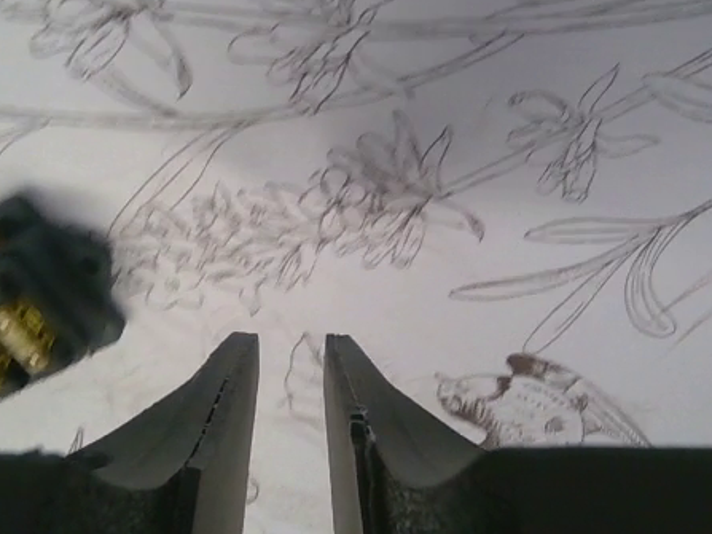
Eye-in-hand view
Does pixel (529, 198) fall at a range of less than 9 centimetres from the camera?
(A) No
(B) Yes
A
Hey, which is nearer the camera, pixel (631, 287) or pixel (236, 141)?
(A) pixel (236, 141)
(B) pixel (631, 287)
A
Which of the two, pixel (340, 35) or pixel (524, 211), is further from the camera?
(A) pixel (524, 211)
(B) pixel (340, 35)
A
